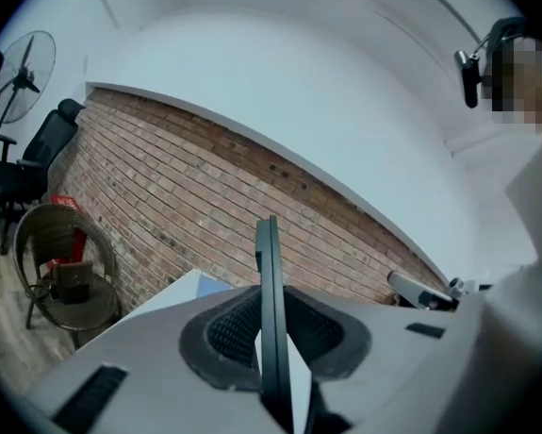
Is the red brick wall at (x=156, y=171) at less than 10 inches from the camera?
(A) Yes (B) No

B

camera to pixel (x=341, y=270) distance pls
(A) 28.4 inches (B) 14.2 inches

A

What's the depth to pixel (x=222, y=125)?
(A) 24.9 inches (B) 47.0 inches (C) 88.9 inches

A

